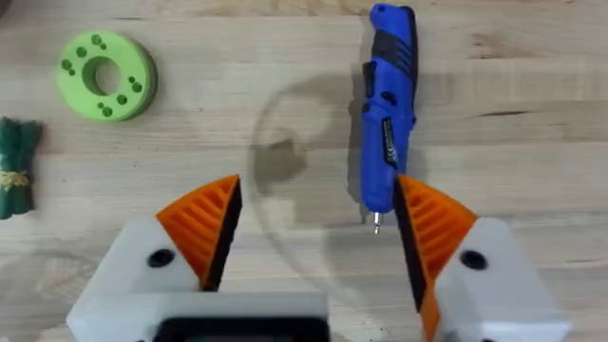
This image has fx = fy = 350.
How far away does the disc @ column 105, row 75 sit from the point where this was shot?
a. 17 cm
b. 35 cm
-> b.
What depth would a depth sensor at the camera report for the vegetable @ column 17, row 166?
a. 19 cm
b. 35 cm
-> b.
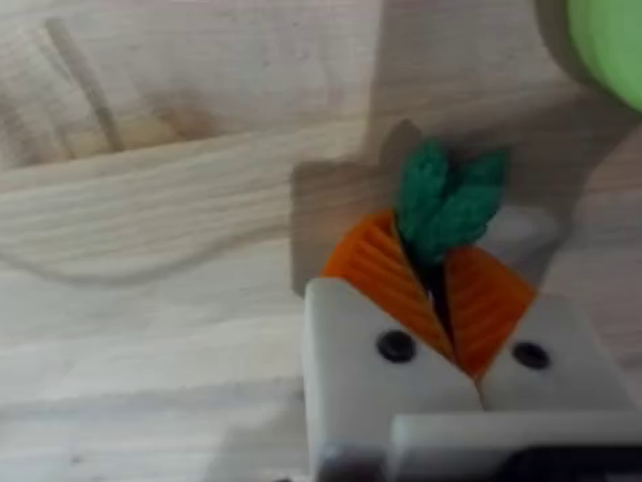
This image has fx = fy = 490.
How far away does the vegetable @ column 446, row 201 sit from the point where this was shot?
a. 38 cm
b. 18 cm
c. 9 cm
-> b.
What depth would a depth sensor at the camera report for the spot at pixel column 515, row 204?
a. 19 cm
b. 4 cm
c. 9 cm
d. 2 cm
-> a.
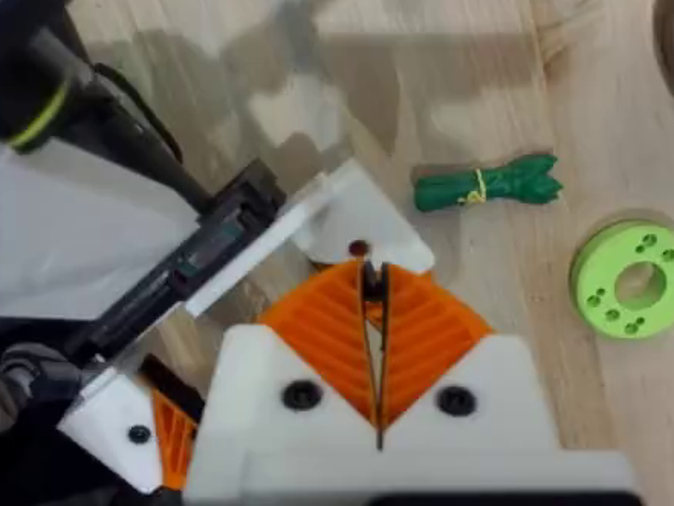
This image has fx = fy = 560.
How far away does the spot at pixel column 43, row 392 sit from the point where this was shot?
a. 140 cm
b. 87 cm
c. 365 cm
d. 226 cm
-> a.
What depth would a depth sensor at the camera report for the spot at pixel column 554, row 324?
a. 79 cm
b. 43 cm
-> b.
